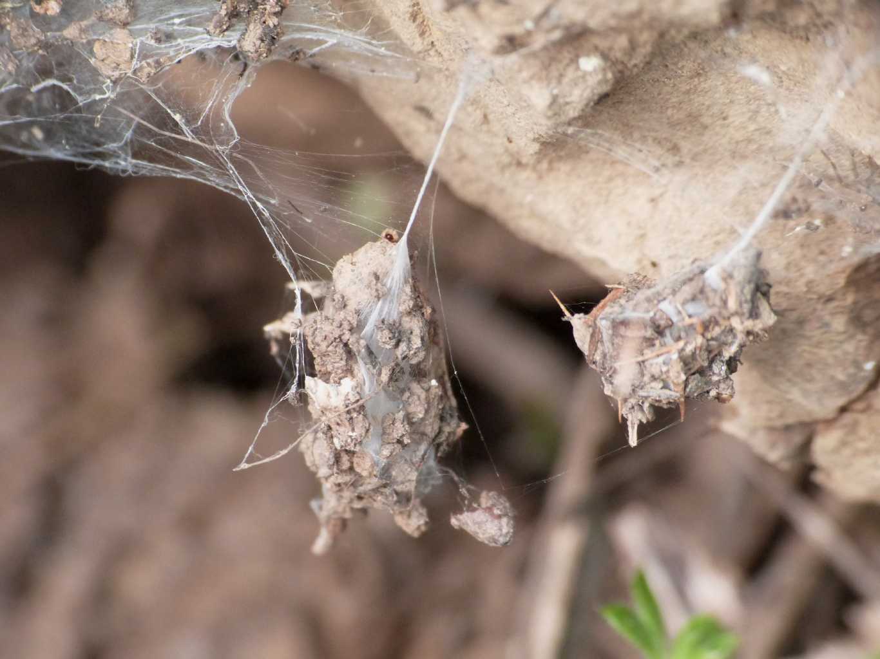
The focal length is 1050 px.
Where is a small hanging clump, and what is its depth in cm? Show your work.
Location: (374, 391)
Endpoints: (369, 243), (379, 507)
Span in the image = √((379 − 369)² + (507 − 243)²) = 264 px
Actual span ≈ 1.9 cm
Distance = focal length × actual span ÷ span in the image = 1050 × 1.9 ÷ 264 = 7.6 cm
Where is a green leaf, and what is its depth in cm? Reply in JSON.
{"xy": [649, 609], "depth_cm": 9.8}
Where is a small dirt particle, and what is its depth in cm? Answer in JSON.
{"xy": [487, 519], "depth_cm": 8.0}
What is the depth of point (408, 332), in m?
0.075
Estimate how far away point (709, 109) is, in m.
0.074
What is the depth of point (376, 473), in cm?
7.7
